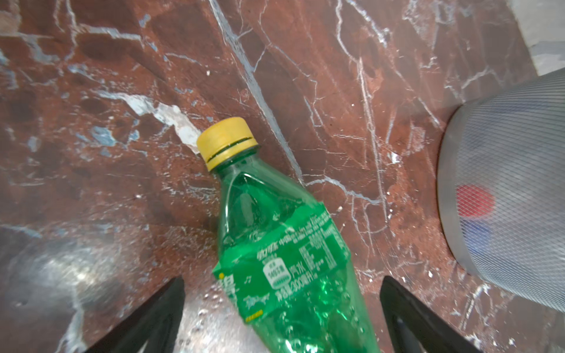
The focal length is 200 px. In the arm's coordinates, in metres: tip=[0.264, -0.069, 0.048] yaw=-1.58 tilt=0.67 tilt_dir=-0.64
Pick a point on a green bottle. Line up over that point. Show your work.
Green bottle: pixel (285, 275)
Spot straight below the gripper: (275, 285)
Offset right in the picture ≈ 0.005 m
Offset up in the picture ≈ 0.005 m
Picture right, in the arm's axes = (cos(yaw), sin(yaw)) = (cos(-1.58), sin(-1.58)) = (-0.009, -1.000)
Picture up, in the arm's axes = (-sin(yaw), cos(yaw)) = (1.000, -0.009)
Move = offset right × picture right + offset up × picture up = 0.005 × (-0.009, -1.000) + 0.005 × (1.000, -0.009) = (0.005, -0.005) m
Target = tip + move = (0.264, -0.069) + (0.005, -0.005) = (0.269, -0.074) m
Length of the move = √(0.005² + (-0.005)²) = 0.007 m
Lined up already (within 0.02 m)? 0.007 < 0.02, so yes
